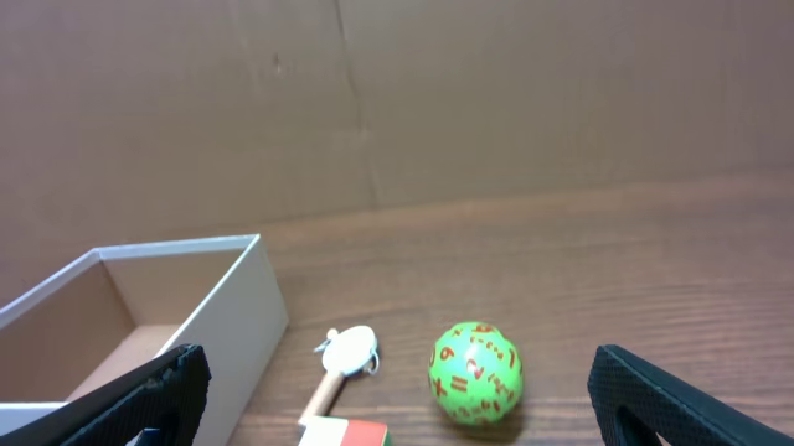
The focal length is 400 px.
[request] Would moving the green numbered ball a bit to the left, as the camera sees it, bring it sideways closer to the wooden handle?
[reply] yes
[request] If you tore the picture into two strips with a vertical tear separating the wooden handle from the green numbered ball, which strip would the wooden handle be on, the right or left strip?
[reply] left
